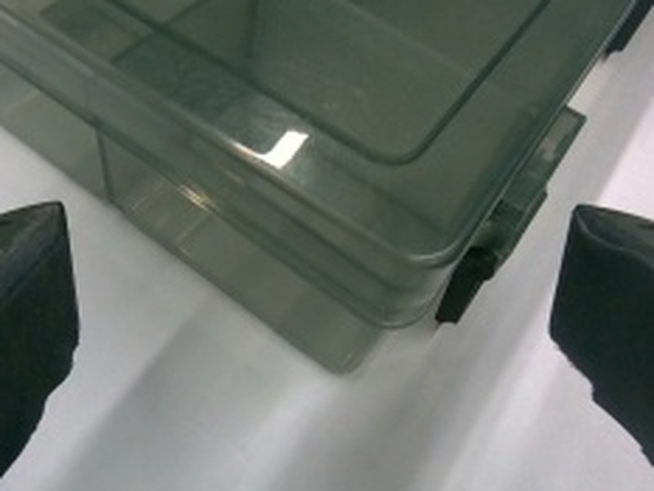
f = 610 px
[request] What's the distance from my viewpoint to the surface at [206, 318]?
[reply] About 126 mm
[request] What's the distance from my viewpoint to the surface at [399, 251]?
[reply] About 85 mm
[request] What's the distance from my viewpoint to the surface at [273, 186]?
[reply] About 89 mm
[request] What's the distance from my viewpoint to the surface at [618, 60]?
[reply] About 203 mm
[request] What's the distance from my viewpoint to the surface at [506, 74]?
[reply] About 108 mm
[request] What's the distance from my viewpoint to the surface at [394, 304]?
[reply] About 91 mm
